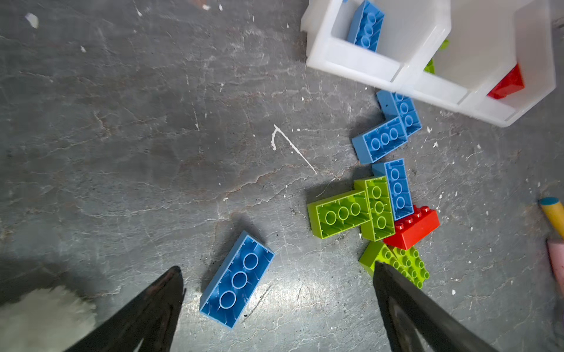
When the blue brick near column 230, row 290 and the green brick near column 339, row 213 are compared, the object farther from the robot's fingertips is the green brick.
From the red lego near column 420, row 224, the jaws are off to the left as seen in the photo.
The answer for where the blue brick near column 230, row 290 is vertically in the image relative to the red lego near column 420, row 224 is down.
